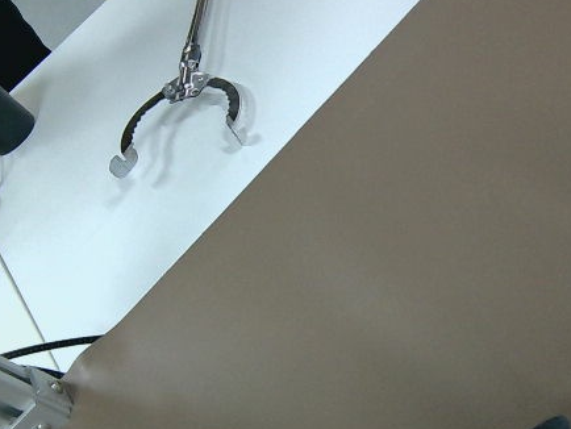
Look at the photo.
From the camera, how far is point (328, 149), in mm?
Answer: 379 mm
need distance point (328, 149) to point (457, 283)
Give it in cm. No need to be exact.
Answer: 14 cm
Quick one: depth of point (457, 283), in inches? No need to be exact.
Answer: 11 in
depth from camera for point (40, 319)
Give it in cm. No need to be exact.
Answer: 57 cm
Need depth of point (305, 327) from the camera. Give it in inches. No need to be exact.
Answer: 12 in
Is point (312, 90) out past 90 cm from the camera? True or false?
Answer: false
